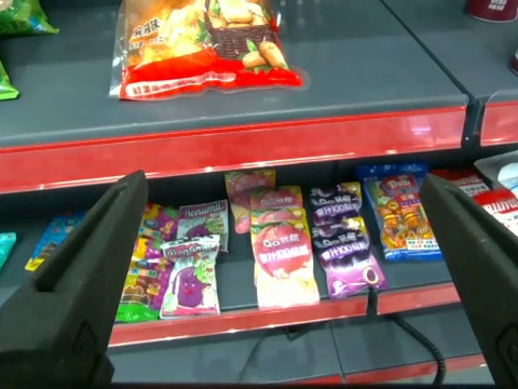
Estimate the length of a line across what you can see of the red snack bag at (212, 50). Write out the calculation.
Actual size ≈ 14.8 cm
Edges: (125, 50), (281, 50)
Size in pixels = 281 − 125 = 156 px
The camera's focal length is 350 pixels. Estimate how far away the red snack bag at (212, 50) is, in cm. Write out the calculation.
Distance = focal length × actual size ÷ size in pixels = 350 × 14.8 ÷ 156 = 33.2 cm
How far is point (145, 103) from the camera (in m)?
0.331
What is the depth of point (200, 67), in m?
0.329
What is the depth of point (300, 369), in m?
0.922
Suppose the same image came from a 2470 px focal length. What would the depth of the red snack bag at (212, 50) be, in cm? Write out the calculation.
Distance = focal length × actual size ÷ size in pixels = 2470 × 14.8 ÷ 156 = 234.3 cm
